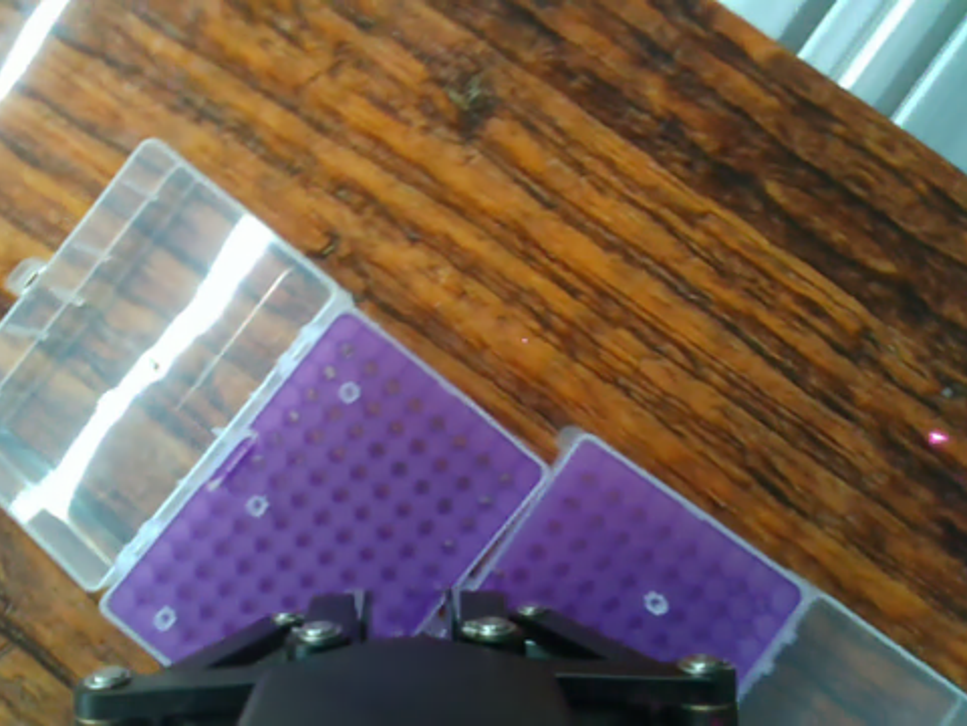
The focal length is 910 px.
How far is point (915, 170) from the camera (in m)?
0.31
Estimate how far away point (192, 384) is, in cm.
32.0
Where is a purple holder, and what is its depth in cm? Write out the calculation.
Position in the image: (373, 485)
Endpoints: (228, 458), (423, 620)
Apparent span = sqrt((423 - 228)^2 + (620 - 458)^2) = 254 px
True span: about 7.6 cm
Depth = focal length * true span / apparent span = 910 * 7.6 / 254 = 27.2 cm
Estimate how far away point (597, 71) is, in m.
0.32
